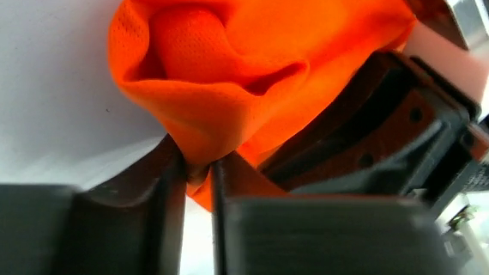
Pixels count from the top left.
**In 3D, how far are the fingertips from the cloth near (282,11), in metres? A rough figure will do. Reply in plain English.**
Measured at the fingertips, my distance to the cloth near (282,11) is 0.06 metres.

